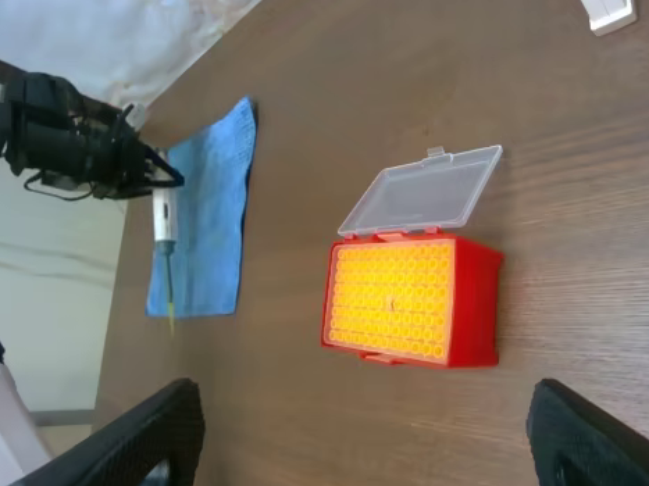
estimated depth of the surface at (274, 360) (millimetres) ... 504
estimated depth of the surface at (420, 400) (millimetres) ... 346
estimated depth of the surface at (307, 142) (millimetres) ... 533
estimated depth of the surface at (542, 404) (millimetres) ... 88
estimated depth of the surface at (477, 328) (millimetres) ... 290
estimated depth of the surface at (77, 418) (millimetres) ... 1189
